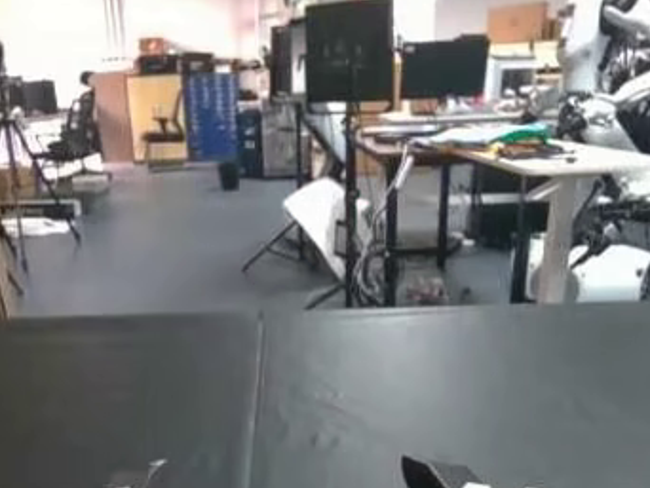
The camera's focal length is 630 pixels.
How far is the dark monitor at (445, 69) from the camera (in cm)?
356.6
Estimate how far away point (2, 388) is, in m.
0.534
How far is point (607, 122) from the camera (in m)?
2.313
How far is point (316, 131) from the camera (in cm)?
381.1
